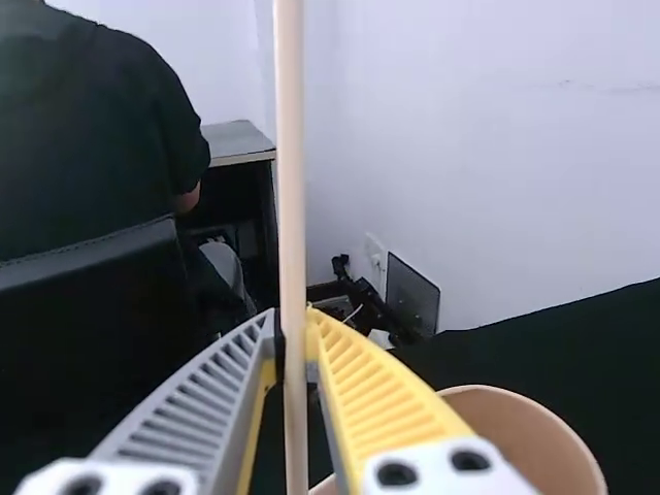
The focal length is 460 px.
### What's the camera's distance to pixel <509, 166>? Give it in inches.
33.8 inches.

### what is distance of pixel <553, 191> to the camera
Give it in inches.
30.9 inches.

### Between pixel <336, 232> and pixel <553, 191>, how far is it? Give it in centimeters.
94.3 centimeters.

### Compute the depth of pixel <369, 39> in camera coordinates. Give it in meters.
1.163 meters.

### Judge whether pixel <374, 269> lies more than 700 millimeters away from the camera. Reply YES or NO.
YES.

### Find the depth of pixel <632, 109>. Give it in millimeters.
619 millimeters.

